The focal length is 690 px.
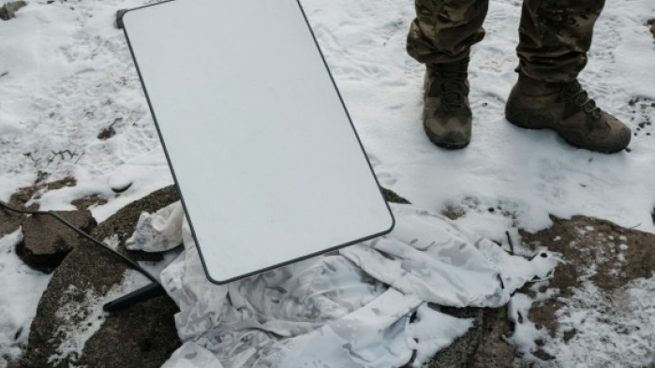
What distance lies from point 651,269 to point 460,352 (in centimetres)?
82

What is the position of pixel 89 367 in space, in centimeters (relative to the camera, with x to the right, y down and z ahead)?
(-68, 53, 201)

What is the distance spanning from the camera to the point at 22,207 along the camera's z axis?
105 inches

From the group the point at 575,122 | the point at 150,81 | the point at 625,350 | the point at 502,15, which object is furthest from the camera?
the point at 502,15

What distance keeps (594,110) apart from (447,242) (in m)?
0.97

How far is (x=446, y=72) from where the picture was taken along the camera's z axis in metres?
2.75

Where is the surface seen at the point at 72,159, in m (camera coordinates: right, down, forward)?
(-1.04, -0.10, 2.84)

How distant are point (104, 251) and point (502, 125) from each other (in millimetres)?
1634

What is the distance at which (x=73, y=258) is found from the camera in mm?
2269

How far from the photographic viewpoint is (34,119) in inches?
117

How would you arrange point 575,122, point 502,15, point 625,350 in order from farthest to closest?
1. point 502,15
2. point 575,122
3. point 625,350

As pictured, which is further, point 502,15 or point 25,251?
point 502,15

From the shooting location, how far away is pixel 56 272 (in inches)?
87.9

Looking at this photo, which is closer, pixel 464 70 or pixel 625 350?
pixel 625 350

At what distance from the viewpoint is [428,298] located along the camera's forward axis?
2.08 metres

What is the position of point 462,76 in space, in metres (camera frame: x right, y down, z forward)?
(0.54, -0.43, 2.76)

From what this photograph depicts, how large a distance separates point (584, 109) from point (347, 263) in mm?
1248

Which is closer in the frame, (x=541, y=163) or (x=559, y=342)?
(x=559, y=342)

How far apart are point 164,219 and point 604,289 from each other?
1489 millimetres

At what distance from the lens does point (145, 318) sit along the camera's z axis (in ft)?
6.93

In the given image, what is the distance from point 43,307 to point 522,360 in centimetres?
149

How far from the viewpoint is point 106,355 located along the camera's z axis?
203cm

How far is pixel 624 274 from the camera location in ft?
7.71
